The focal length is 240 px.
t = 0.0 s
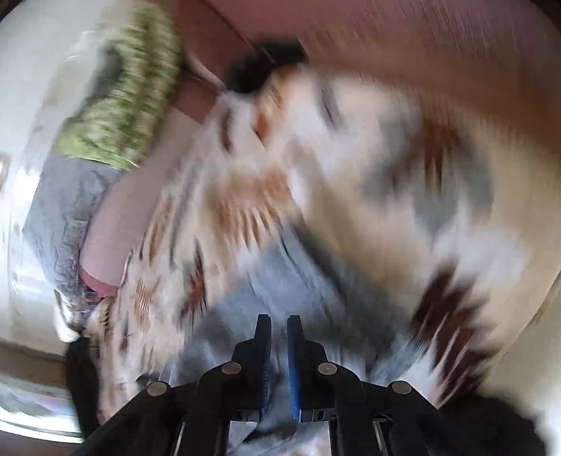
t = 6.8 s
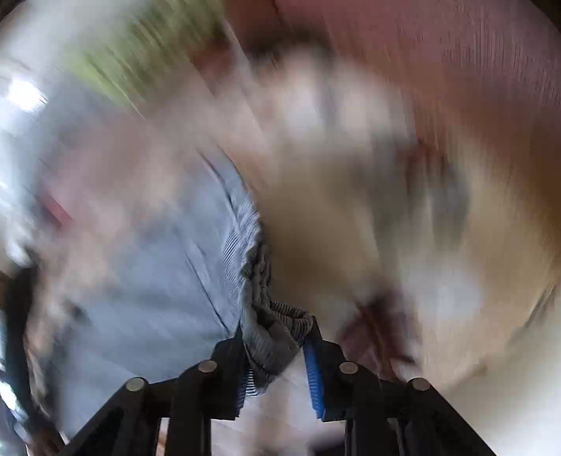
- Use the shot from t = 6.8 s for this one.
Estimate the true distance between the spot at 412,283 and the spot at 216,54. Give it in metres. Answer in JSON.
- {"estimate_m": 0.673}
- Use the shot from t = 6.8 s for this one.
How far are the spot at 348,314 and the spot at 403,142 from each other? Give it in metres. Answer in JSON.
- {"estimate_m": 0.154}
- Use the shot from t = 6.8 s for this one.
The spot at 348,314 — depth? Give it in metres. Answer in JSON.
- {"estimate_m": 0.140}
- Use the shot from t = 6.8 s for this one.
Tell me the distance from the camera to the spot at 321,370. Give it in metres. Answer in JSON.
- {"estimate_m": 0.074}
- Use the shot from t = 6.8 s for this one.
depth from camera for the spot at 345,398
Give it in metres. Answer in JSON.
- {"estimate_m": 0.063}
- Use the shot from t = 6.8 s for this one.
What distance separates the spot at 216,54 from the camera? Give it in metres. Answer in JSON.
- {"estimate_m": 0.505}
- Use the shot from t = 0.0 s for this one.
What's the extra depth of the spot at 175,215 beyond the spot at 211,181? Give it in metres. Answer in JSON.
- {"estimate_m": 0.070}
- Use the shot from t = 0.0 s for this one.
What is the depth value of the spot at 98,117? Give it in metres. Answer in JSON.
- {"estimate_m": 0.395}
